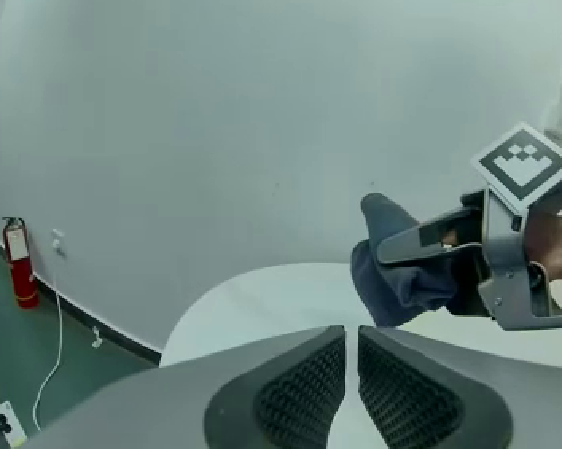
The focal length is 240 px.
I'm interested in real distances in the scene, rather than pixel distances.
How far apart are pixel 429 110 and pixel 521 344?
62.3 centimetres

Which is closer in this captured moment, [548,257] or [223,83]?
[548,257]

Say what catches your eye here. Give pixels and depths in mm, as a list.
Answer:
- table (245, 298): 426 mm
- cloth (397, 274): 198 mm

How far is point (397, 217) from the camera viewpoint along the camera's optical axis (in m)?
0.253

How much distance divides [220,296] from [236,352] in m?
0.349

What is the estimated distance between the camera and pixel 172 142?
2.346 feet

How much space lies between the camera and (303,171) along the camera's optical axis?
63.1 cm

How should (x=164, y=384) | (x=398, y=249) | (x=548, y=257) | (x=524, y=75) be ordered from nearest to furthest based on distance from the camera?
1. (x=164, y=384)
2. (x=548, y=257)
3. (x=398, y=249)
4. (x=524, y=75)

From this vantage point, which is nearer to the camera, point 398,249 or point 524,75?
point 398,249

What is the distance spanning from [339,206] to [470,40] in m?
0.608

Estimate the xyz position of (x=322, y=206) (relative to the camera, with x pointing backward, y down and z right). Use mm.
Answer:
(-642, -49, 110)

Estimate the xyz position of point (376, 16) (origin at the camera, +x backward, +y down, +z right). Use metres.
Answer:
(-0.469, -0.555, 0.217)

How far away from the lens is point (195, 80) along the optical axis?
0.648m

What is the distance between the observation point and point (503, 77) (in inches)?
15.91

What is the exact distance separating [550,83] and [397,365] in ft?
3.013

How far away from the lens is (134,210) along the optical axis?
0.822m

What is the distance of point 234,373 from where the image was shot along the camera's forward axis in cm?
7.4

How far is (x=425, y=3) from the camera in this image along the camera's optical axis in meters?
0.417
